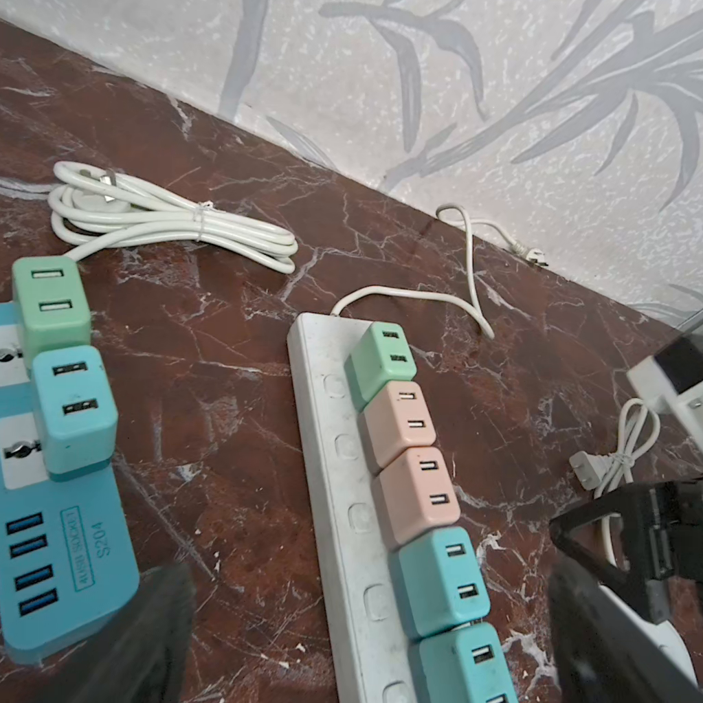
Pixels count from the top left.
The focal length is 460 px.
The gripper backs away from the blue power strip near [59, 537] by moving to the right.
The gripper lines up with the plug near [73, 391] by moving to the left.
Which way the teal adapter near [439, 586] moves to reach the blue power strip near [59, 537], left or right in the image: left.
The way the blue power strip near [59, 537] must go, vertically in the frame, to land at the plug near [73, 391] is up.
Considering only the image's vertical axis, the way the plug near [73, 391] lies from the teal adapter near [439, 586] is up.
